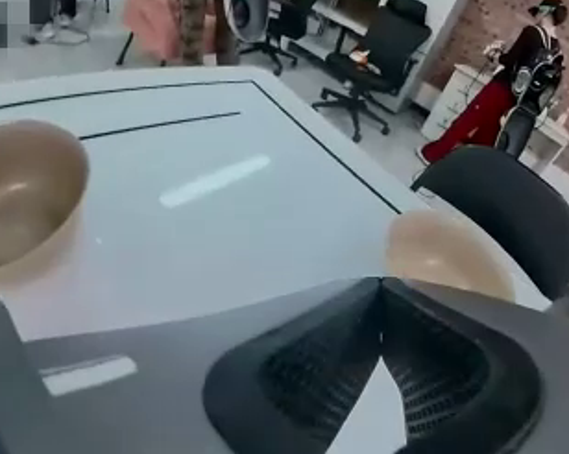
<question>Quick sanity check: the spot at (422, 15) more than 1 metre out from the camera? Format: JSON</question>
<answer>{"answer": true}</answer>
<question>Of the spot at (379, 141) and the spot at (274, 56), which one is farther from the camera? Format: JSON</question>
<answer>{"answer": "spot at (274, 56)"}</answer>
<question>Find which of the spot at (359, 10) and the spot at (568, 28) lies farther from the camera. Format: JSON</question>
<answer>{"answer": "spot at (359, 10)"}</answer>
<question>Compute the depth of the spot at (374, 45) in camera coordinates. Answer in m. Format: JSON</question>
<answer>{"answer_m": 1.80}</answer>
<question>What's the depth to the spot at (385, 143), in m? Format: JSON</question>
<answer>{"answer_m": 1.99}</answer>
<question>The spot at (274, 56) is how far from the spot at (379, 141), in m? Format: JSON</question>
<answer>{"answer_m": 1.35}</answer>
